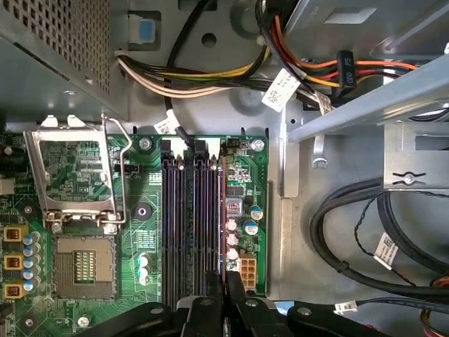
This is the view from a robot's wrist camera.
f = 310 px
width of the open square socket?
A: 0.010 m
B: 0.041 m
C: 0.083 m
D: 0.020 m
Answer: B: 0.041 m
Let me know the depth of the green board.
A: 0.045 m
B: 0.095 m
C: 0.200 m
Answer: C: 0.200 m
